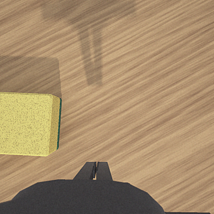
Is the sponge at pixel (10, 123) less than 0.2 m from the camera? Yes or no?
yes
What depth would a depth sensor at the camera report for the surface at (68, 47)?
0.183 m
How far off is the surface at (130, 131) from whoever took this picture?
0.175 m
